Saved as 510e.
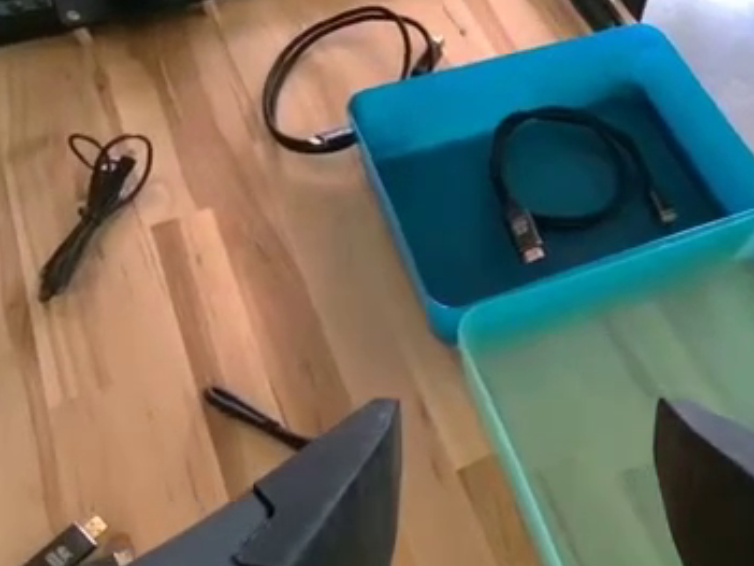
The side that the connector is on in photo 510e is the right.
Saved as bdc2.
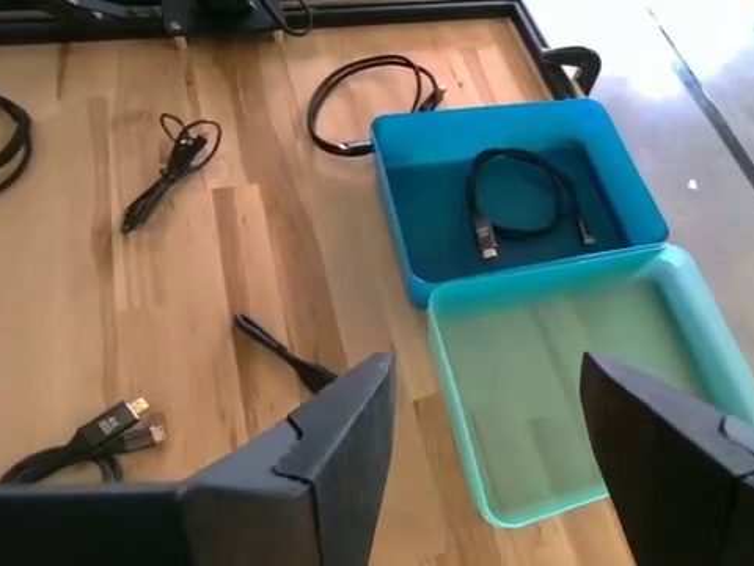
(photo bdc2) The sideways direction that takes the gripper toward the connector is left.
